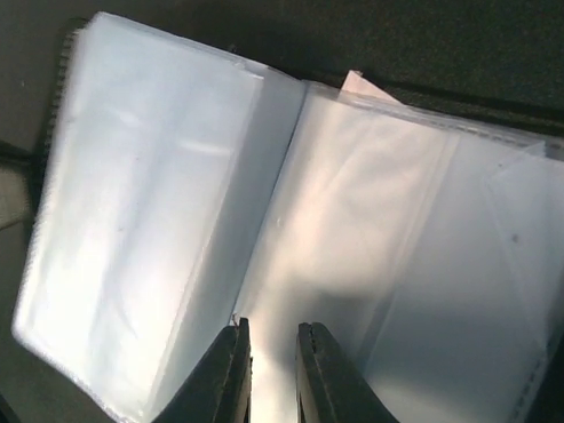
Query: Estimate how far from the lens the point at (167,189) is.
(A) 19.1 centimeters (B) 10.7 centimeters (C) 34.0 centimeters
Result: (B) 10.7 centimeters
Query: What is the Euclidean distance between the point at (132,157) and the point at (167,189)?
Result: 1.4 centimeters
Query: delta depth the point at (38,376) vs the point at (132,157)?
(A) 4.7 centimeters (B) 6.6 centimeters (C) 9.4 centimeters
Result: (B) 6.6 centimeters
